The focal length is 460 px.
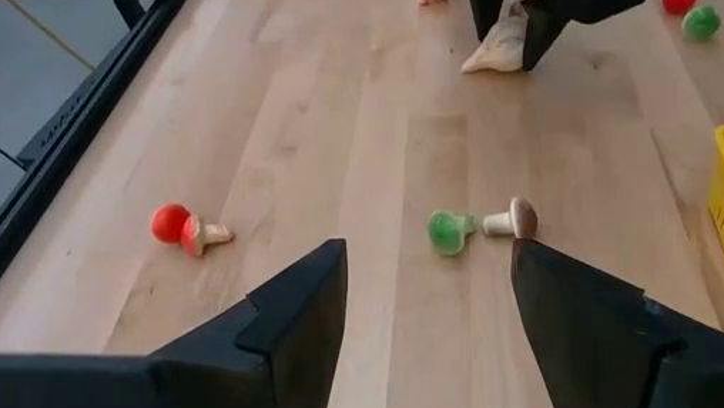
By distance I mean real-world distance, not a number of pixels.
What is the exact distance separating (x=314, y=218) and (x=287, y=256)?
34 mm

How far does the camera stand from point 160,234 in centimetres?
34.0

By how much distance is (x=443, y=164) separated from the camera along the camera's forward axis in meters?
0.355

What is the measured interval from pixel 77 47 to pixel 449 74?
101.08 inches

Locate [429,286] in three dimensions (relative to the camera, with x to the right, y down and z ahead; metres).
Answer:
(0.044, 0.053, 0.298)

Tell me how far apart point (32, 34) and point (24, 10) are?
0.302 m

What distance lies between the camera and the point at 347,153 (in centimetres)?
38.0

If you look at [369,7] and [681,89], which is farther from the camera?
[369,7]

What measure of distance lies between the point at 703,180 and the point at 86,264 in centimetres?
45.2

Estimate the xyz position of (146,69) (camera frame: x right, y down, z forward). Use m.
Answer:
(-0.233, -0.146, 0.507)

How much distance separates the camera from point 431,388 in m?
0.261

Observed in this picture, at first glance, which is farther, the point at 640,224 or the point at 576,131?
the point at 576,131

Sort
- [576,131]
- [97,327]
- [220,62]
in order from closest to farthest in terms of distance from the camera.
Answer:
[97,327] → [576,131] → [220,62]

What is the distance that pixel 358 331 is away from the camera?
288mm

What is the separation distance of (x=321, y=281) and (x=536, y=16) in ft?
1.034

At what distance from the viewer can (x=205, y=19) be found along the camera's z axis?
1.807ft

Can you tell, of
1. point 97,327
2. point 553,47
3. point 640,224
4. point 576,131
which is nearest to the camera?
point 640,224

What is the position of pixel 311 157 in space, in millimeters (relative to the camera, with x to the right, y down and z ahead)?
(-41, -39, 384)

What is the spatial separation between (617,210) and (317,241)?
0.210 m

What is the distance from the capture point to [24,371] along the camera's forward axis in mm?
37

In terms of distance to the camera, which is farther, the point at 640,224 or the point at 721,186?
the point at 640,224

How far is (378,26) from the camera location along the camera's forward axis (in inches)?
19.08

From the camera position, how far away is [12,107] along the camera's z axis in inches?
84.96
